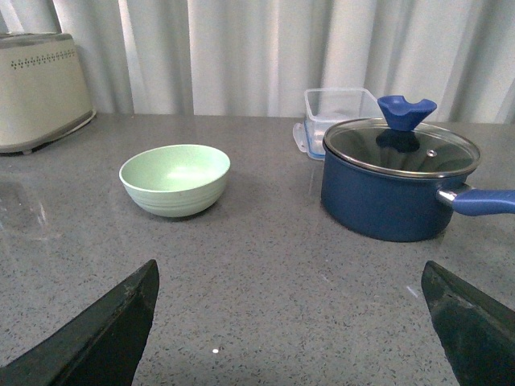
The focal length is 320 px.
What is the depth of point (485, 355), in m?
0.076
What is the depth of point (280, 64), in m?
0.697
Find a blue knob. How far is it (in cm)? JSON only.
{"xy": [403, 116], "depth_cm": 33.6}
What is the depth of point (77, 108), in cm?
67.7
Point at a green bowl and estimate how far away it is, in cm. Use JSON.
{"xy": [175, 180], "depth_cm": 44.9}
